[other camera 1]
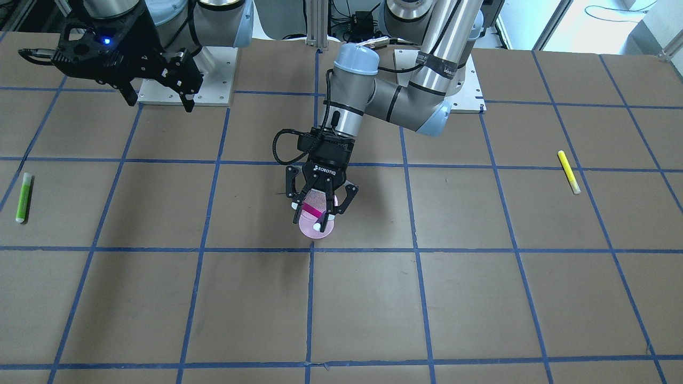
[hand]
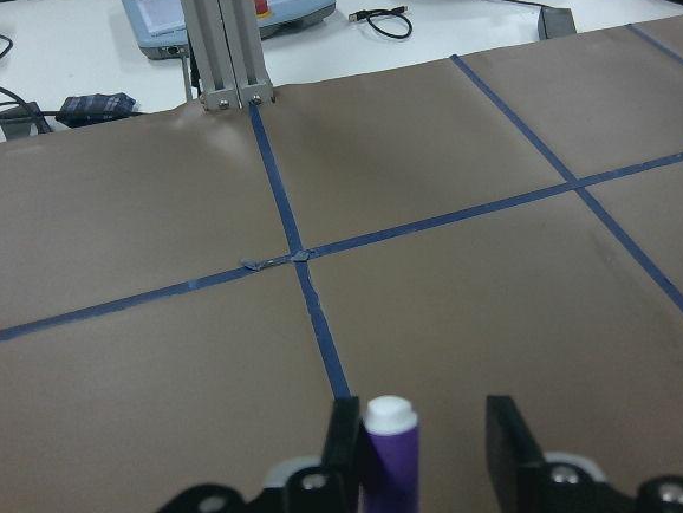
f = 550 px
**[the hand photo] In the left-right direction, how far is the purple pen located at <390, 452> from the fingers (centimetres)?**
1 cm left

